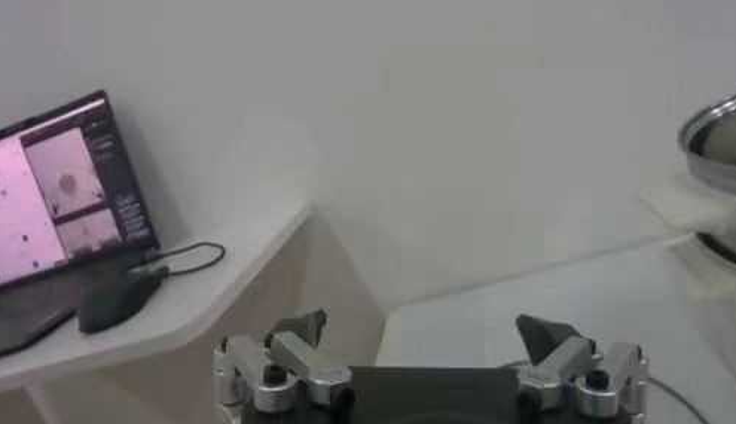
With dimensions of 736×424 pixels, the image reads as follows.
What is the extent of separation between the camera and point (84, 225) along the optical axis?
2.628 ft

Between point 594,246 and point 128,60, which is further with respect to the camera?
point 128,60

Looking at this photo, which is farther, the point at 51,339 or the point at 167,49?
the point at 167,49

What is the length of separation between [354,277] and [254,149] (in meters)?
0.248

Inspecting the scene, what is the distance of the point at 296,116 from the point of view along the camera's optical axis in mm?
730

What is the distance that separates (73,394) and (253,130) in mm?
625

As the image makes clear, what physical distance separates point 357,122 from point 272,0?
8.06 inches

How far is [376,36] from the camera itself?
2.209ft

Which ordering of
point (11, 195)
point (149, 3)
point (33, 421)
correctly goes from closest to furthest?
point (149, 3) < point (11, 195) < point (33, 421)

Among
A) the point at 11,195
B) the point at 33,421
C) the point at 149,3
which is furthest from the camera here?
the point at 33,421

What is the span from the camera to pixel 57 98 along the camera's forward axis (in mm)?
808

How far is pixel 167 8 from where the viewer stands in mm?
728

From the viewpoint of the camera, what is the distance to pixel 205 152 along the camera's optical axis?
30.55 inches

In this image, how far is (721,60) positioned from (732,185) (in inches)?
15.59

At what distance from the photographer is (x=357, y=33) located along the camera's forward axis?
2.224ft

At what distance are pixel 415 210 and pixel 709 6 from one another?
0.460m

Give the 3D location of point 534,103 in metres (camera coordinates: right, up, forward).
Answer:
(0.227, 0.148, 0.652)

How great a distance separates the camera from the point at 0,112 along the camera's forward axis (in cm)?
83.5

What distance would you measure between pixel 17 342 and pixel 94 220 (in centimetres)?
27.7

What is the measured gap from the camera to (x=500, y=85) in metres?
0.655

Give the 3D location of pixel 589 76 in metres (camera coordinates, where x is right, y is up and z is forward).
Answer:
(0.294, 0.179, 0.627)

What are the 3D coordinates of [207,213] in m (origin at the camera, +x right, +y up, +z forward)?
(-0.255, -0.002, 0.803)

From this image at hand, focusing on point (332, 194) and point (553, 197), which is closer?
point (553, 197)
